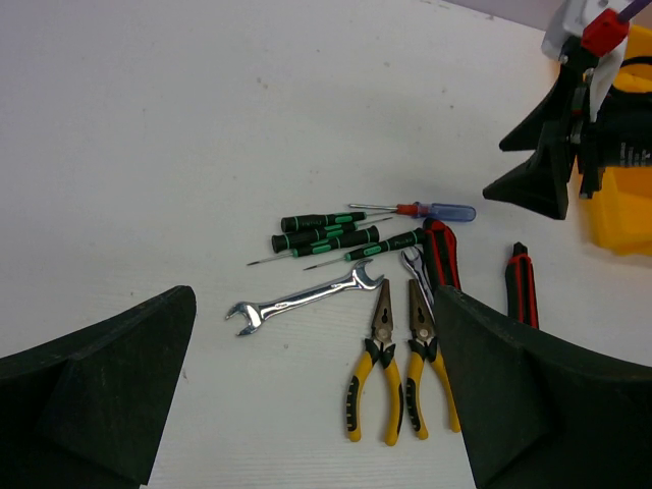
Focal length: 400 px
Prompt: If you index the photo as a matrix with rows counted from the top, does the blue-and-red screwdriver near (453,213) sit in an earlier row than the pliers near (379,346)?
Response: yes

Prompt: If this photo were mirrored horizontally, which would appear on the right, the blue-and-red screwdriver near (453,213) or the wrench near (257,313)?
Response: the wrench

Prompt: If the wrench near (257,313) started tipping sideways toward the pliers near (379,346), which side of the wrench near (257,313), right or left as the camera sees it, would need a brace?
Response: right

